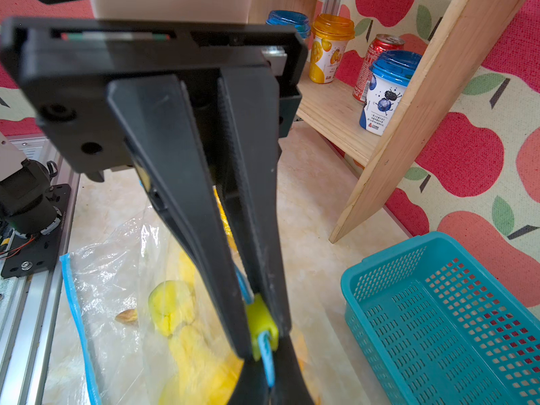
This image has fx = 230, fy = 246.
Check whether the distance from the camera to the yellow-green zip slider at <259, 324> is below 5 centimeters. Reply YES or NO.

NO

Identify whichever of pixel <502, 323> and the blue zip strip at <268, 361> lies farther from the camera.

pixel <502, 323>

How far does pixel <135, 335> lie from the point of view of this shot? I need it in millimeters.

357 millimeters

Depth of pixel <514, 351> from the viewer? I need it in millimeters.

371 millimeters

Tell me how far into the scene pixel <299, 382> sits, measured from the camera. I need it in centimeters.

6.3 centimeters

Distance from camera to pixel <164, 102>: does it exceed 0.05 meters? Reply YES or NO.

YES

